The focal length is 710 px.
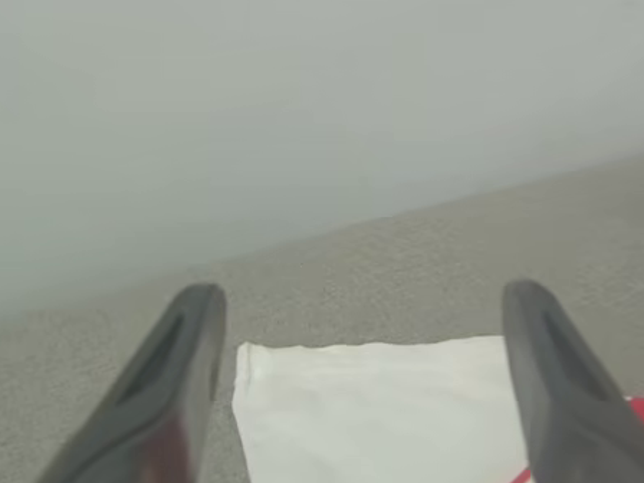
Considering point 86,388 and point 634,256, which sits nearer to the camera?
point 86,388

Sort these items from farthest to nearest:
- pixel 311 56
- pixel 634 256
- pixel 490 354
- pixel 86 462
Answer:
pixel 311 56 → pixel 634 256 → pixel 490 354 → pixel 86 462

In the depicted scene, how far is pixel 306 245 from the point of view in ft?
1.395

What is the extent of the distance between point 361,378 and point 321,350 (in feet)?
0.088

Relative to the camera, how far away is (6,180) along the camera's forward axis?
501mm

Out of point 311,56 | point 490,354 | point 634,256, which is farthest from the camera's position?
point 311,56

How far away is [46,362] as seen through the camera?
13.83 inches

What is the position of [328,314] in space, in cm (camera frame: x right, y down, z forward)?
(0.4, 3.6, 36.0)

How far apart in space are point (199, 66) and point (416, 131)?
0.196 metres

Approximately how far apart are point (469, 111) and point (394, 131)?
2.99 inches

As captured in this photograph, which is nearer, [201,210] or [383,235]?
[383,235]

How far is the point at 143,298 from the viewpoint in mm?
398

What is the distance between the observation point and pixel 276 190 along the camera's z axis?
1.920 ft

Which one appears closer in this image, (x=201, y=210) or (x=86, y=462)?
(x=86, y=462)

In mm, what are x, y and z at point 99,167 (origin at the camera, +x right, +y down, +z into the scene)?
(-158, -54, 520)

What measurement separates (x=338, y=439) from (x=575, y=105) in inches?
19.64

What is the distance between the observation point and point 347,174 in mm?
604

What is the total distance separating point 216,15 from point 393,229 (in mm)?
202

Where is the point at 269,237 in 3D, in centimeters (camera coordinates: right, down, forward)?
(-4.3, -0.5, 60.2)

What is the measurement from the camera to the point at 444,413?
0.944ft

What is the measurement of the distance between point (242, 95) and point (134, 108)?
78 millimetres

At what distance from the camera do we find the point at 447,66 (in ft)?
1.937

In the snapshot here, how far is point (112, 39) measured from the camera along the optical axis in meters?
0.482
